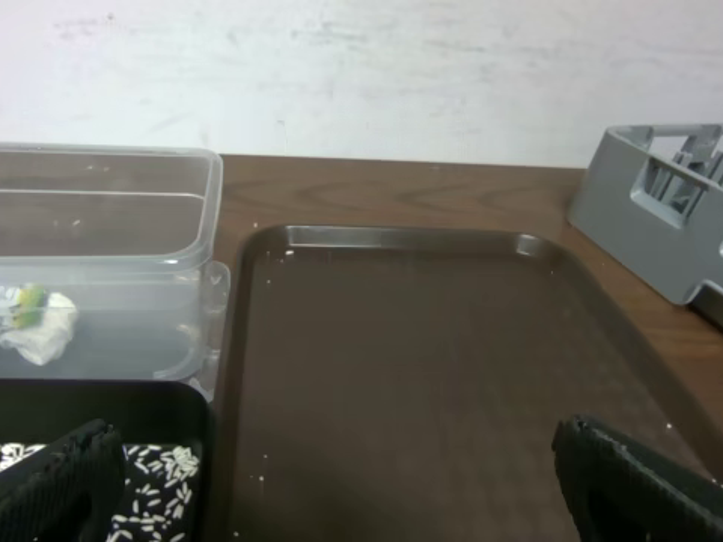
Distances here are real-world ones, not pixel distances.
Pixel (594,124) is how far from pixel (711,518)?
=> approximately 65.0 centimetres
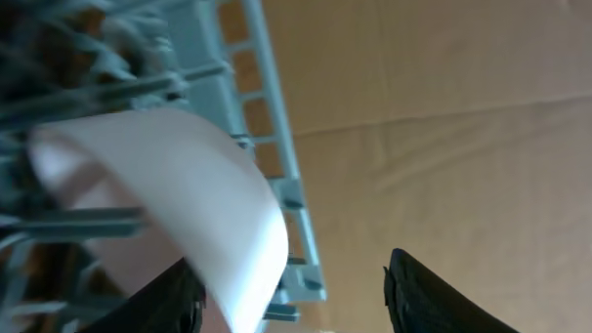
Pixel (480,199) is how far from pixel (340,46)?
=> approximately 28.5 centimetres
